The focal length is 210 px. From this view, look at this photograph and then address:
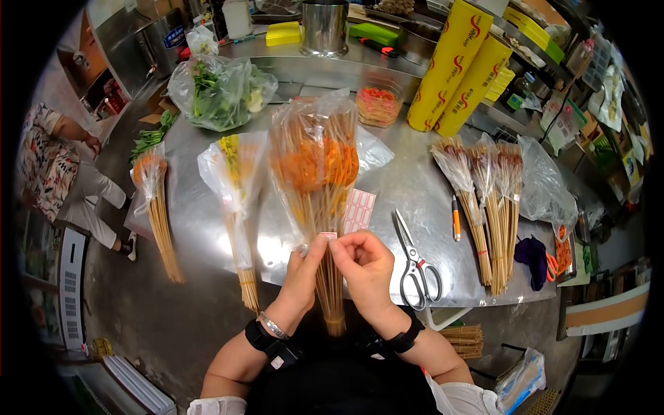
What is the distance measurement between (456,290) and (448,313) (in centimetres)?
40.8

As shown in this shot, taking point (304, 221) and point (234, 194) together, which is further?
point (234, 194)

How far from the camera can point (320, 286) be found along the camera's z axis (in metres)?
0.316

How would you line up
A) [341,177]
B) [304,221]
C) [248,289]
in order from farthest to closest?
[248,289] > [304,221] > [341,177]

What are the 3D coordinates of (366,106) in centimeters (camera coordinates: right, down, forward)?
(8.2, -27.9, 51.7)

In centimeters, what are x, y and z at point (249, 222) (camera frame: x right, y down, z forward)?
(-17.1, 2.5, 39.2)

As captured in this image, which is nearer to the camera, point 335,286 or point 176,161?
point 335,286

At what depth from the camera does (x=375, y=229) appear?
1.474 ft

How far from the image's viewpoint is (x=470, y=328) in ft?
2.126

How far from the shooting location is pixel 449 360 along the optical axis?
0.233 m

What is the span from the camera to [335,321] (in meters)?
0.348

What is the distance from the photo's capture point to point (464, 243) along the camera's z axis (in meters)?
0.452

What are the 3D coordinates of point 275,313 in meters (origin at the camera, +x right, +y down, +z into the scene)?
(-0.084, 0.145, 0.262)

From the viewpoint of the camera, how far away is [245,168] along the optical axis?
1.384ft

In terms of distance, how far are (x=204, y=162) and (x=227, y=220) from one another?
0.167m

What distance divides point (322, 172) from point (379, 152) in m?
0.341

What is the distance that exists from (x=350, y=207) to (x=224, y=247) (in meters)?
0.287

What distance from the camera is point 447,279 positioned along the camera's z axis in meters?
0.412

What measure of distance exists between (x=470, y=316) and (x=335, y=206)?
1.260m

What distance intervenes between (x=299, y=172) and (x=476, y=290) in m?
0.481

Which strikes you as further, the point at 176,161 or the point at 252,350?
the point at 176,161

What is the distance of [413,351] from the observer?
24.7 cm

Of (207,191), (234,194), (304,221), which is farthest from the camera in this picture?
(207,191)
